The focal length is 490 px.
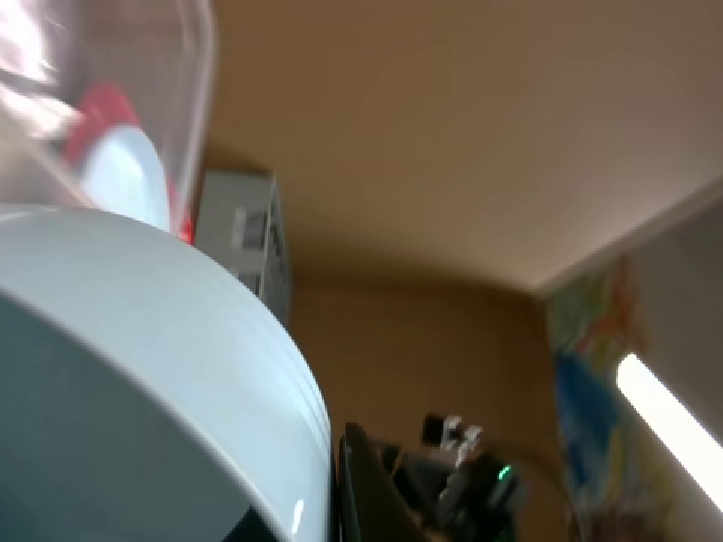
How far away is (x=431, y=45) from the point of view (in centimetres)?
49.5

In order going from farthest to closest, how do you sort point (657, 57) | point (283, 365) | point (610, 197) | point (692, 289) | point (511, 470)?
point (692, 289)
point (610, 197)
point (511, 470)
point (657, 57)
point (283, 365)

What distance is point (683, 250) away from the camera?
2383 mm

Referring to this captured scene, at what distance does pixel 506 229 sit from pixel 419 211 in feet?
0.556

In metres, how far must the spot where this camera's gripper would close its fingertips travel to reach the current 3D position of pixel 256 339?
0.025

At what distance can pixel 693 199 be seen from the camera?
752 millimetres

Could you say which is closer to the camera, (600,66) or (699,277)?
(600,66)

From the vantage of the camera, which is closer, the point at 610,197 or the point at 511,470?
the point at 511,470

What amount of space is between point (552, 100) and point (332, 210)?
388 millimetres

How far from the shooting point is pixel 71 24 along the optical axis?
30.3 centimetres

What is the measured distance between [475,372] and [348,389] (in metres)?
0.305

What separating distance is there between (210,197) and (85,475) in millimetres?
606

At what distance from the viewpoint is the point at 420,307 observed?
1225mm

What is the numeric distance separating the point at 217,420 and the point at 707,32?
0.581m

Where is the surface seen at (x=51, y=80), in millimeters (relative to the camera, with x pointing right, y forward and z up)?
(-195, 295, 120)

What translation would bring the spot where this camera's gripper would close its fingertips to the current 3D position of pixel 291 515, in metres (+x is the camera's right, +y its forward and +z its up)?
(-0.002, -0.036, 0.004)

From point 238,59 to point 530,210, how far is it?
1.693 ft

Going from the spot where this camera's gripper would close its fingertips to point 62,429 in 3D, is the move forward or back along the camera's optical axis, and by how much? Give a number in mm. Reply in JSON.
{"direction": "forward", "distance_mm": 23}

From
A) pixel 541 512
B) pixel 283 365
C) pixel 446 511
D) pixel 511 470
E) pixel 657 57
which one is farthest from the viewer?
pixel 541 512

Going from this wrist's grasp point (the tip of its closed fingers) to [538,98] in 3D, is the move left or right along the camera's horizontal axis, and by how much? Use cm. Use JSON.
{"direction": "right", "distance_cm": 20.5}

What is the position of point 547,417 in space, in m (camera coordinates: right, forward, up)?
(0.433, 1.165, -0.344)

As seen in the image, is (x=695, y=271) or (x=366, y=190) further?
(x=695, y=271)

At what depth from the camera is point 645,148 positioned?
2.108ft

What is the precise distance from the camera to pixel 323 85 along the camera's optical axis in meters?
0.555

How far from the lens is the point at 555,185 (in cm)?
73.8

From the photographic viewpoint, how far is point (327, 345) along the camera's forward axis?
119.4 cm

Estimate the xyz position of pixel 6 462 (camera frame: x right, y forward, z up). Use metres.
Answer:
(-0.090, 0.118, -0.049)
